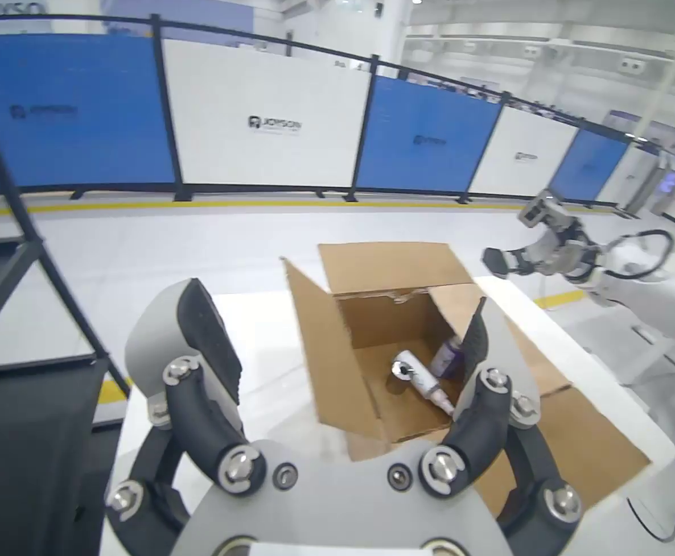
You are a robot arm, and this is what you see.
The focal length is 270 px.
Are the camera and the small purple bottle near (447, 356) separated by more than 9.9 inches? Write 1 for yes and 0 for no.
1
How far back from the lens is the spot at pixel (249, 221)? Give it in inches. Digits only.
85.0
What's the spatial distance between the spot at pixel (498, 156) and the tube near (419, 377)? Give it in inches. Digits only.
135.9
